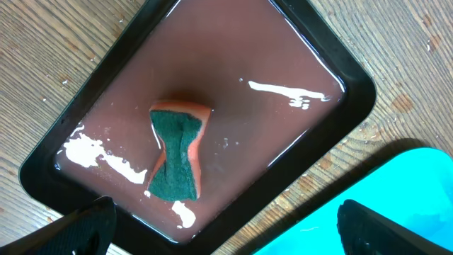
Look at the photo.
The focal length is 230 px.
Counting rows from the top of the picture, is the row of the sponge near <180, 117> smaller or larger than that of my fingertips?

The row number is smaller for the sponge near <180, 117>.

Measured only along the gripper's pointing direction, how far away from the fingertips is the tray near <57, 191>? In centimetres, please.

About 9.7 centimeters along the axis.

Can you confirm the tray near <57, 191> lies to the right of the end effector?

No

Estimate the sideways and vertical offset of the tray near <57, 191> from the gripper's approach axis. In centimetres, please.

Go 16.1 centimeters to the left and 7.7 centimeters down.

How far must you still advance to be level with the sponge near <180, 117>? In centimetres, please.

10.6 centimeters ahead.

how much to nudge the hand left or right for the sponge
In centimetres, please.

3.9 centimeters to the left, more or less.

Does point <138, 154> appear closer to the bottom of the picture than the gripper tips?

No.

